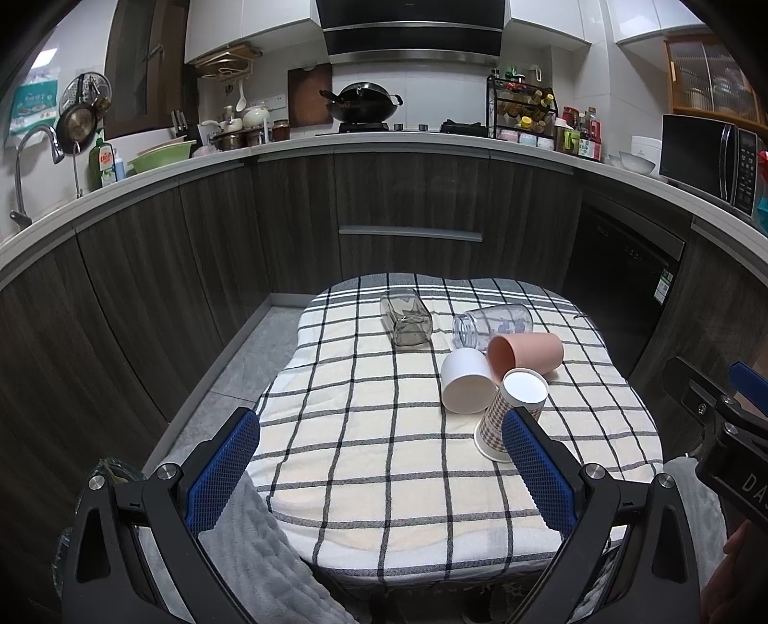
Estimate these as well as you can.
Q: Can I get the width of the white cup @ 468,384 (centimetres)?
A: 6 cm
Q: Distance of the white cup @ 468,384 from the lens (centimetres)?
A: 32 cm
